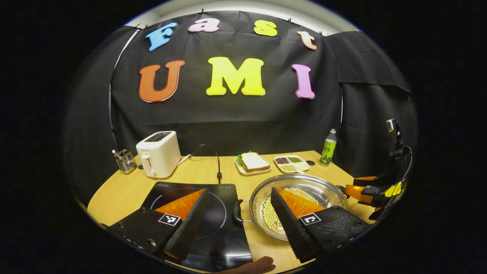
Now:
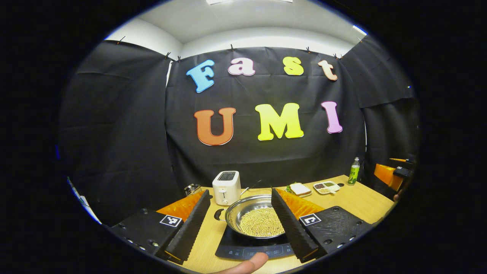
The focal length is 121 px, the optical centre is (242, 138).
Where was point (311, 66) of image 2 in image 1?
[288, 32]
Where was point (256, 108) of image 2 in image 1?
[210, 60]
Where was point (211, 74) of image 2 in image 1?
[169, 33]
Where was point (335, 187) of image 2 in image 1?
[303, 164]
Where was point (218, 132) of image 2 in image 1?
[161, 86]
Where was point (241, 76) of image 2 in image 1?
[201, 32]
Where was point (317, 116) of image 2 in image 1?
[285, 77]
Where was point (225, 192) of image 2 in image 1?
[150, 158]
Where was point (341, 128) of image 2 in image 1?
[313, 95]
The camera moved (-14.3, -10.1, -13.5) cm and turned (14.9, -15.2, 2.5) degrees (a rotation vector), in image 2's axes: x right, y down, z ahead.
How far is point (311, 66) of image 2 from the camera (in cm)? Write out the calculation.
In image 1: (288, 32)
Lens distortion: too large to triangulate
Depth by eye ≈ 79.5 cm
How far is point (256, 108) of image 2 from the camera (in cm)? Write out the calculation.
In image 1: (210, 60)
Lens distortion: too large to triangulate
Depth by eye ≈ 82.7 cm
